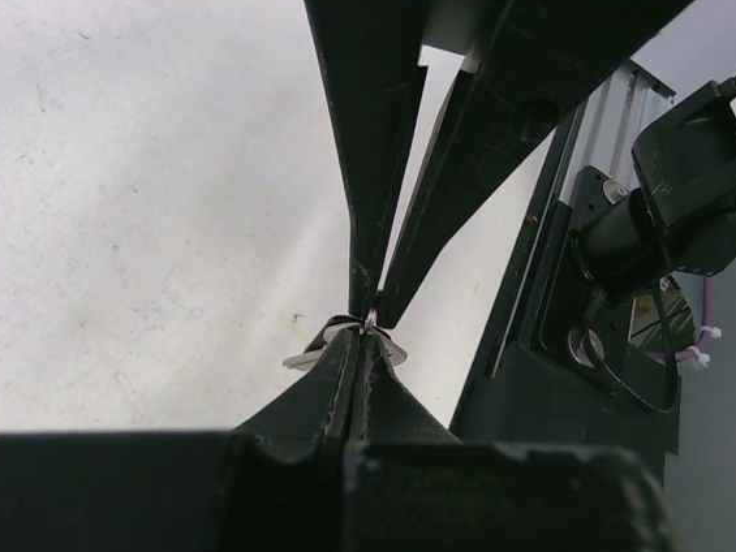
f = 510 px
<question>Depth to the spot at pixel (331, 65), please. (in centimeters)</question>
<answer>about 8.8 centimeters</answer>
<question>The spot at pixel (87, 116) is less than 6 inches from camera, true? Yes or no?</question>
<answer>no</answer>
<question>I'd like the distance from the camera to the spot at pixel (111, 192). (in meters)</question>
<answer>about 0.282 meters</answer>
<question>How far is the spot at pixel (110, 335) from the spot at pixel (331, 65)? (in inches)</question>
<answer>about 8.3 inches</answer>
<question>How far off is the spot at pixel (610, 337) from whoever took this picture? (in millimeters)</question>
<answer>about 359 millimeters</answer>
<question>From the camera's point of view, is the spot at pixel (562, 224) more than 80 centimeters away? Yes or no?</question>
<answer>no</answer>
